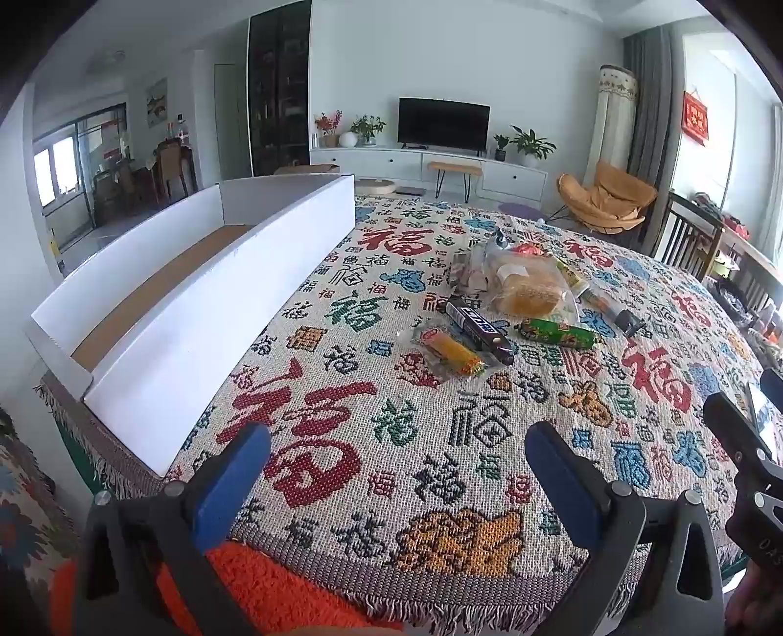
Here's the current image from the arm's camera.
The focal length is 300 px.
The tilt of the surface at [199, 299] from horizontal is 89°.
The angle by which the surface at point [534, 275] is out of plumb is 82°.
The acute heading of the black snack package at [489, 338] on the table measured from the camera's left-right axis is 67°.
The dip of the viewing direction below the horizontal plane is 38°.
